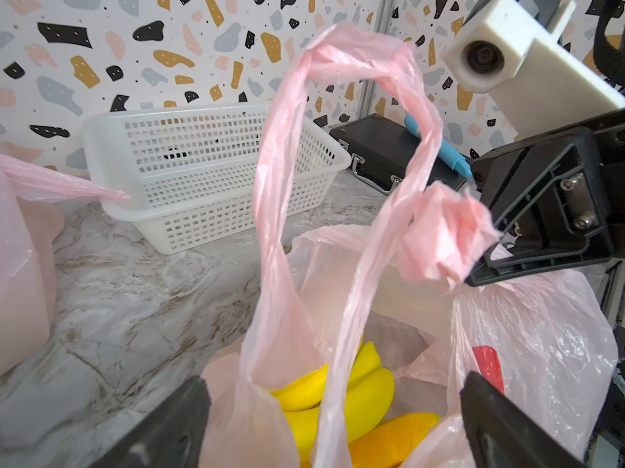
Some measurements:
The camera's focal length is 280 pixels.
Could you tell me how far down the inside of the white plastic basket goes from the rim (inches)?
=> 3.9 inches
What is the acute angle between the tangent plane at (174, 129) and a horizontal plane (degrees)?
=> 75 degrees
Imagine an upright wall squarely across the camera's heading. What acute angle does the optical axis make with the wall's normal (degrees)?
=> 43 degrees
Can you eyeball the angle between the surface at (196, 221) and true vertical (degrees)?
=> 16 degrees
